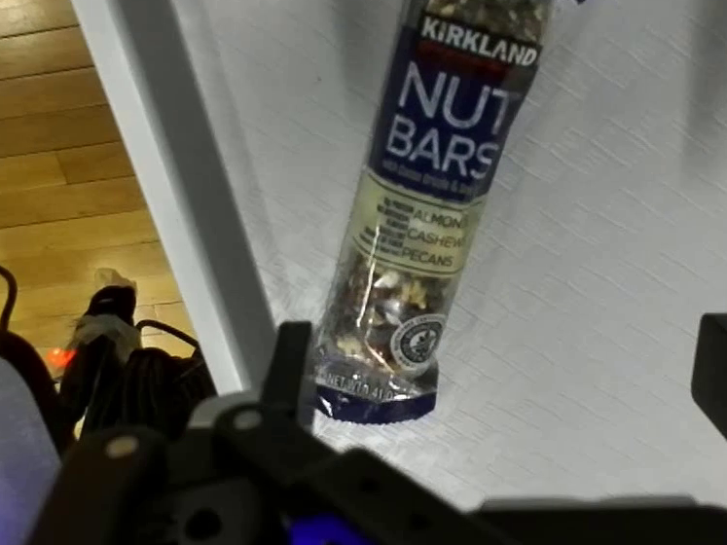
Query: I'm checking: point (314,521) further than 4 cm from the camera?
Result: Yep
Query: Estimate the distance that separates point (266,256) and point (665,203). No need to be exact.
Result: From point (266,256) to point (665,203) it is 12 cm.
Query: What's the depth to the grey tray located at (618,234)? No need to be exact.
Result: The estimated depth of the grey tray located at (618,234) from the camera is 22 cm.
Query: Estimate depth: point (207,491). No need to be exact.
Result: The picture puts point (207,491) at a depth of 10 cm.
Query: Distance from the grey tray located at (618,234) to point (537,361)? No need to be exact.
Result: A straight line from point (537,361) to the grey tray located at (618,234) would be 5 cm long.
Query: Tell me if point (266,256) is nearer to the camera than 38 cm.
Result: Yep
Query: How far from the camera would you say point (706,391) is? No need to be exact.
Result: The camera sees point (706,391) at a depth of 16 cm.
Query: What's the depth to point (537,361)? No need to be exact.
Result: The distance from the camera to point (537,361) is 24 cm.
